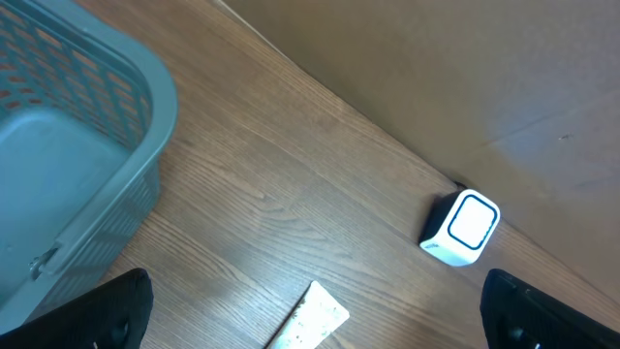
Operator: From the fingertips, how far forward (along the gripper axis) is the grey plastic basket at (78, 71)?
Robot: 25.2cm.
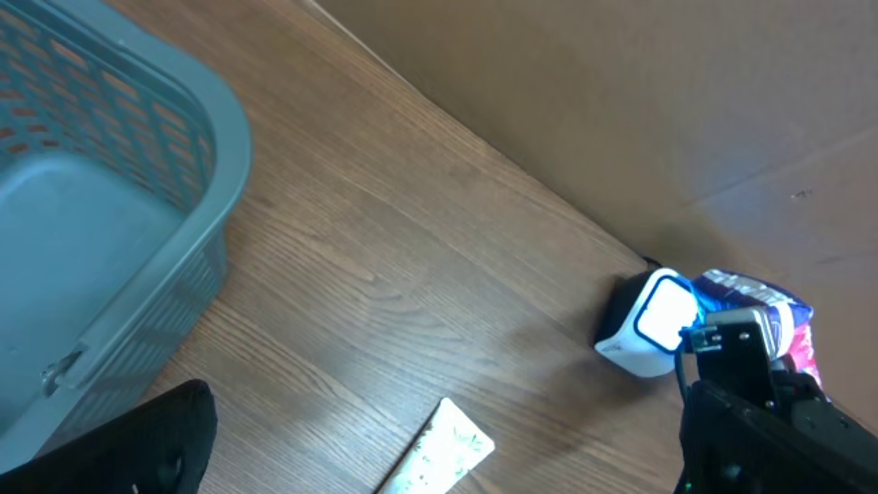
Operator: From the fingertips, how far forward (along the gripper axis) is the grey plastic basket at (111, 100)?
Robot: 25.3cm.
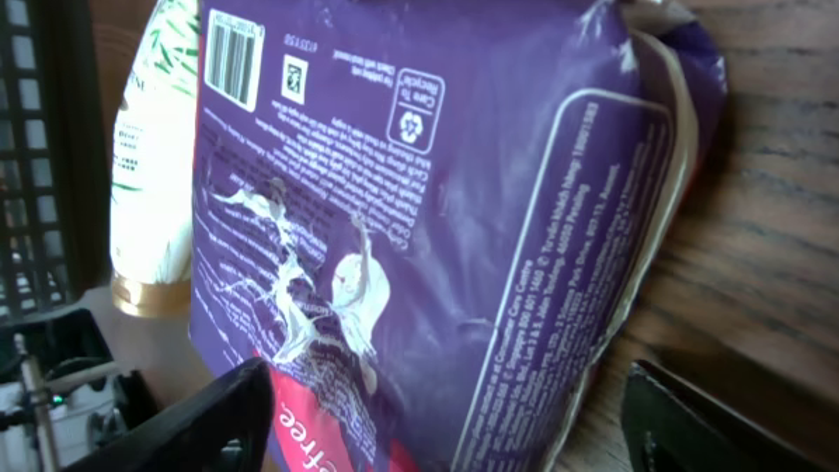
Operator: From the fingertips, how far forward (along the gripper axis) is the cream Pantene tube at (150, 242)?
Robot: 16.3cm.
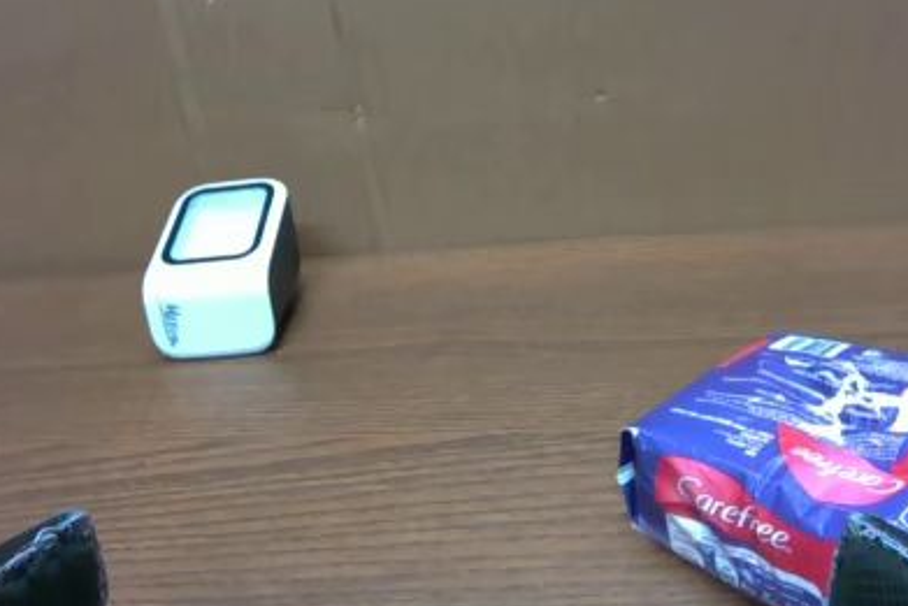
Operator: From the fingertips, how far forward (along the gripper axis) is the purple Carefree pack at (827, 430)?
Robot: 15.9cm.
